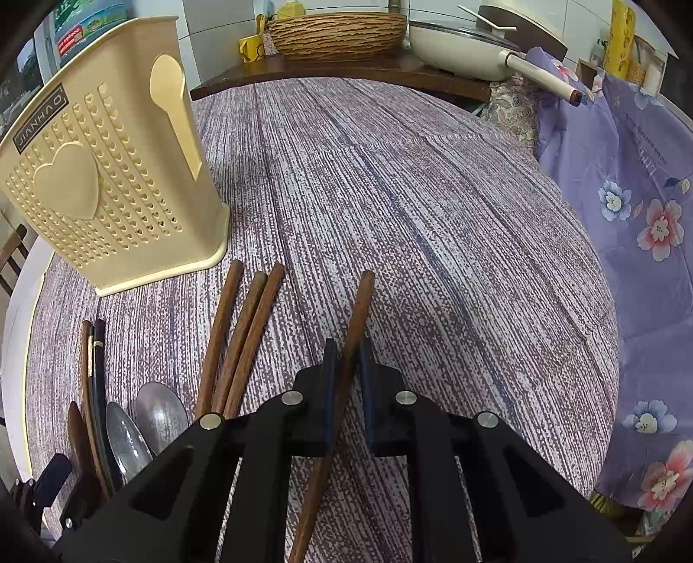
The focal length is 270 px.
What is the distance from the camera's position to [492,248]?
0.159m

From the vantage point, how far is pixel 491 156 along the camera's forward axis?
0.226 metres

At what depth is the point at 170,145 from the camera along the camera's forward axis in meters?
0.092

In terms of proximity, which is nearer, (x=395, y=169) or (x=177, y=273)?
(x=177, y=273)

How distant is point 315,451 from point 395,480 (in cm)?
5.7

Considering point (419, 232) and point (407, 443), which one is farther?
point (419, 232)

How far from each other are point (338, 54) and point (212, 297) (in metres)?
0.627

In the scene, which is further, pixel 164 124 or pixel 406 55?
pixel 406 55

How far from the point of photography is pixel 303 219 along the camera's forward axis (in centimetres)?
17.5

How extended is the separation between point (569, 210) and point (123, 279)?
1.259ft

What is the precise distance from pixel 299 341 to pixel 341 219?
3.38 inches

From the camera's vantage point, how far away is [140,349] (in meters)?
0.124

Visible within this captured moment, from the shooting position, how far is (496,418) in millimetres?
61

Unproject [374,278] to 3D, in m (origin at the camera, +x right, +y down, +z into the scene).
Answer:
(0.015, -0.001, 0.147)

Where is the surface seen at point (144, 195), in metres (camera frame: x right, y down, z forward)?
(-0.103, -0.043, 0.101)

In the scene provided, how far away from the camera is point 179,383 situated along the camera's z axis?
115 mm

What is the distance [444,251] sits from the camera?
0.510ft
